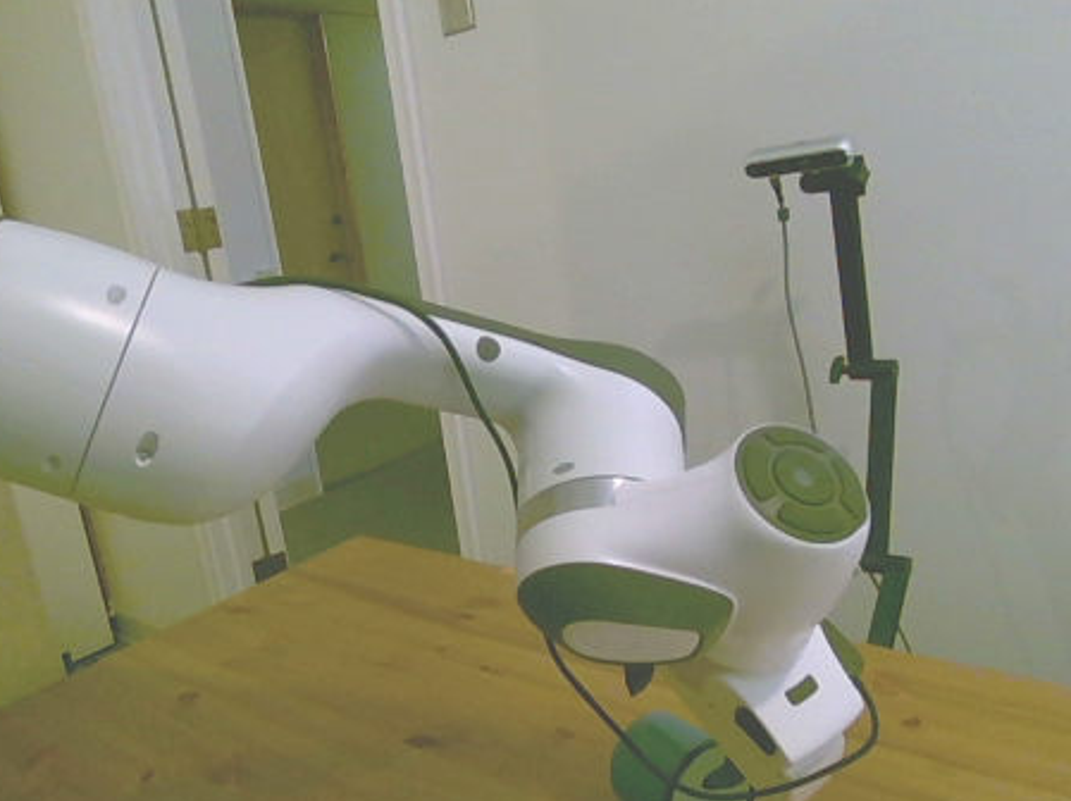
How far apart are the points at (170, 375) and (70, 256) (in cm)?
6.3
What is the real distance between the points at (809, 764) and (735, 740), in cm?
6.1
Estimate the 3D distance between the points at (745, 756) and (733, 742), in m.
0.01
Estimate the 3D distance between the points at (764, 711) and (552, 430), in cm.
20.0
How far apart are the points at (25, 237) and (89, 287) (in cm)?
3.3
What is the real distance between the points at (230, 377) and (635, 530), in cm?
20.4
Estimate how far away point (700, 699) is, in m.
0.62
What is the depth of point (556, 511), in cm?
47.8
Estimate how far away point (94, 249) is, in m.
0.38
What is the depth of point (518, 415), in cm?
53.7
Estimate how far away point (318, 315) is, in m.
0.43
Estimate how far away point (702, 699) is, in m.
0.62
